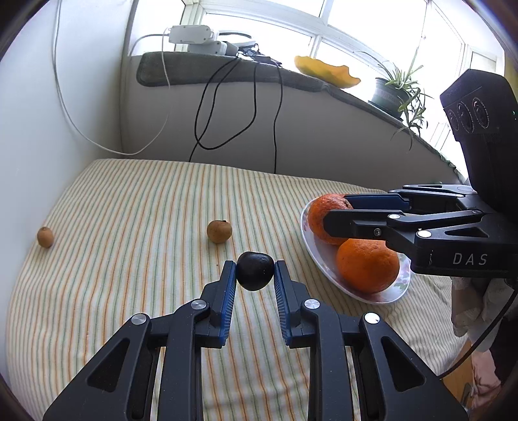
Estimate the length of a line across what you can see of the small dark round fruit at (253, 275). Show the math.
True span ≈ 2.5 cm
Edge pixels: (252, 291), (257, 252)
Span in pixels = √((257 − 252)² + (291 − 252)²) = 39 px
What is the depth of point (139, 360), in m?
0.044
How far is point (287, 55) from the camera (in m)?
0.903
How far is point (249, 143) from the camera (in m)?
0.458
